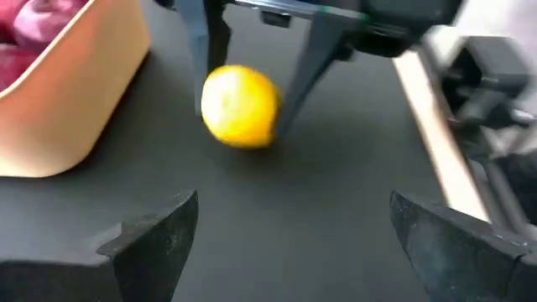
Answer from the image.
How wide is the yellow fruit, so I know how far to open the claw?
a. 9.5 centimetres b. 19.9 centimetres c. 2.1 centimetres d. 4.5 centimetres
d
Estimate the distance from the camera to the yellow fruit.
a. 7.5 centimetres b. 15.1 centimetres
b
